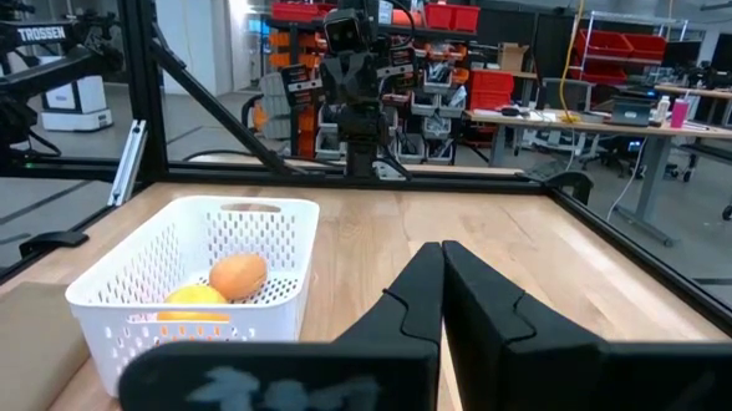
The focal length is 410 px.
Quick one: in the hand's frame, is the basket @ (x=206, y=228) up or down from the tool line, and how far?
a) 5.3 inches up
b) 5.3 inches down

b

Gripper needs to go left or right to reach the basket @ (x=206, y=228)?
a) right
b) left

b

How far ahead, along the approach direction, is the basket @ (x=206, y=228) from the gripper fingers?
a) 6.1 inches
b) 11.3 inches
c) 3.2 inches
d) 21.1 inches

b

